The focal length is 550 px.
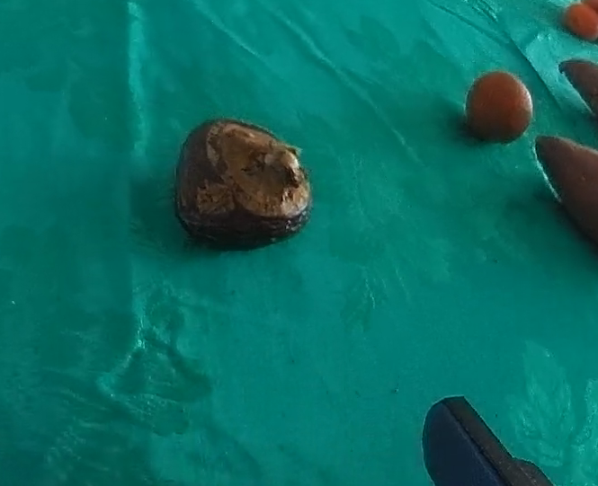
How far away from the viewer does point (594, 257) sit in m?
0.22

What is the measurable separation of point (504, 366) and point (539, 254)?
0.06 metres

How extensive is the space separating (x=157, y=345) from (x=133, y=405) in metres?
0.02

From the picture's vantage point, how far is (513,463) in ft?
0.29

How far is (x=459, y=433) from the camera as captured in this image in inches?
3.91

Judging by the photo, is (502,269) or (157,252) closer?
(157,252)

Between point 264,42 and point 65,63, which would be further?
point 264,42

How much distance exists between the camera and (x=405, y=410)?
0.494 feet

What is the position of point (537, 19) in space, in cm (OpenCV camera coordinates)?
(19.2, -16.9, 38.0)

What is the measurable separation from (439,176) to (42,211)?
0.15 metres

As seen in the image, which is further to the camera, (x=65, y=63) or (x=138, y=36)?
(x=138, y=36)

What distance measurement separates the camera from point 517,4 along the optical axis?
0.39 metres

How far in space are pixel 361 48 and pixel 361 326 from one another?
6.02 inches

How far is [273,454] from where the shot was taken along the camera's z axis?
0.432 feet

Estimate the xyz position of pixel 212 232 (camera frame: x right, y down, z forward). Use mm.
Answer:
(-24, -3, 153)

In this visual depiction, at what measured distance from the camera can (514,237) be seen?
0.21 m

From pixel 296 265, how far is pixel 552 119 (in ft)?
0.65

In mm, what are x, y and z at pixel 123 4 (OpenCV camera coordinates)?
(-76, -110, 227)

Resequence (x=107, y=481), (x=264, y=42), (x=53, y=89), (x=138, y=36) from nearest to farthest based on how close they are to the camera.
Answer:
(x=107, y=481), (x=53, y=89), (x=138, y=36), (x=264, y=42)

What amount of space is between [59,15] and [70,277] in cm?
13.5

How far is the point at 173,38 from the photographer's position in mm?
220

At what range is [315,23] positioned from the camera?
26.1 centimetres

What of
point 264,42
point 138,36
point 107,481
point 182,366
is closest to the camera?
point 107,481
